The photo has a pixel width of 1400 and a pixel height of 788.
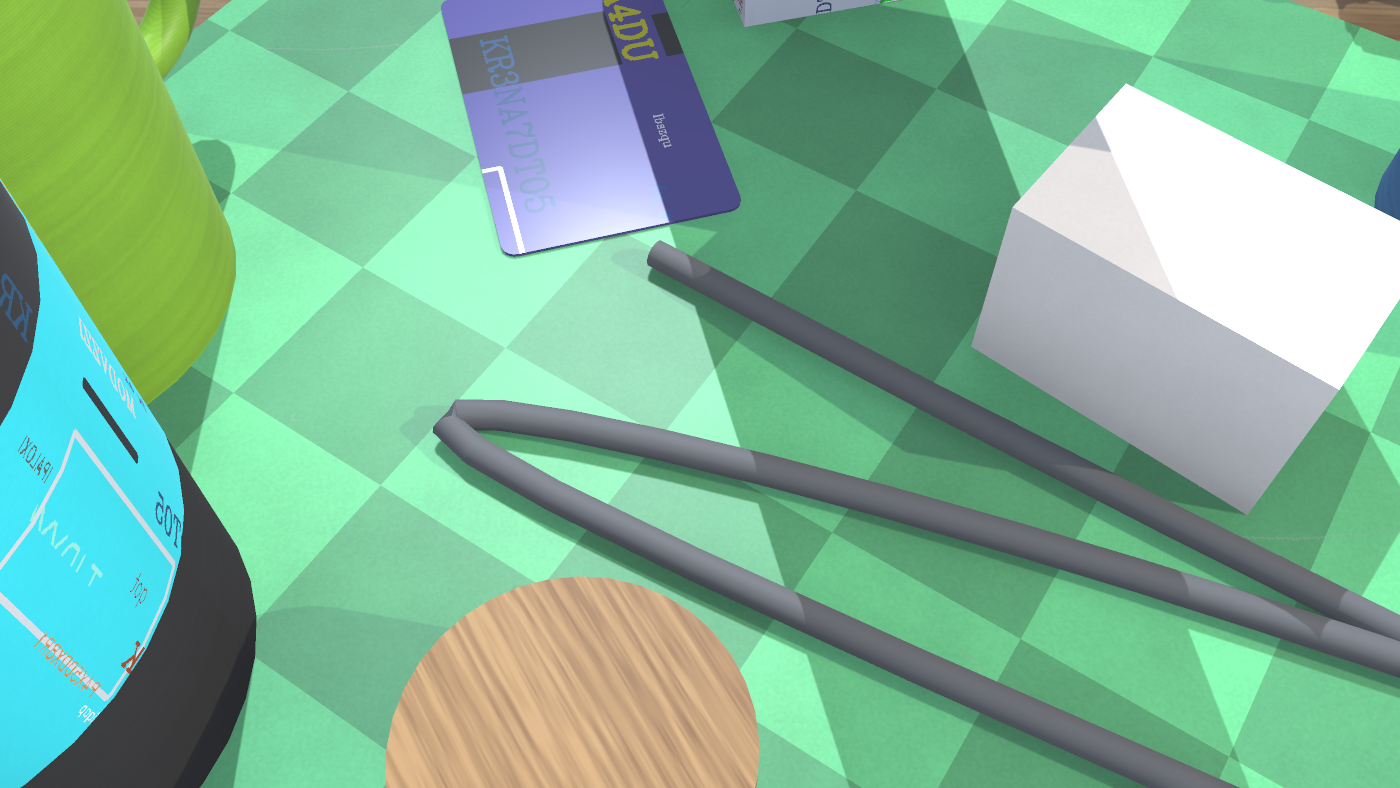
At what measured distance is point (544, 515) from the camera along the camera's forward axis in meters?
0.246

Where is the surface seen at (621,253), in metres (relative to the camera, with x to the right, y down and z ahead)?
(-0.017, -0.030, 0.281)

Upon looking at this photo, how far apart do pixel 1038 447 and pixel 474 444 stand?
0.107 meters

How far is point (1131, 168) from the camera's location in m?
0.238

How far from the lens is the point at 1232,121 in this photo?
0.304 m

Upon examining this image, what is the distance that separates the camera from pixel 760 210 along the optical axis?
288 millimetres

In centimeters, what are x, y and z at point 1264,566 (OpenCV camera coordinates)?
(10.1, 3.1, 23.4)

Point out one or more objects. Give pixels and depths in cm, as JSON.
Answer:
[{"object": "block", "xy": [1189, 293], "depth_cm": 22.2}]

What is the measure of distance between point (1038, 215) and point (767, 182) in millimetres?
78

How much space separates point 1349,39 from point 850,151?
13.0 centimetres

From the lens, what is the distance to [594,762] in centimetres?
18.6

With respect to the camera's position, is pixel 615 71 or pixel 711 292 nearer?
pixel 711 292

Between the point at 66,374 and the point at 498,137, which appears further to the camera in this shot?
the point at 498,137

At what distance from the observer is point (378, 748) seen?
0.221 metres

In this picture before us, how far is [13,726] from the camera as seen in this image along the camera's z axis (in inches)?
6.64

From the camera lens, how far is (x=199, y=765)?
0.704ft

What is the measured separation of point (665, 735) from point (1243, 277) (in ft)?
0.411

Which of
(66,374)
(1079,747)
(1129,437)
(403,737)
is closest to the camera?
(66,374)
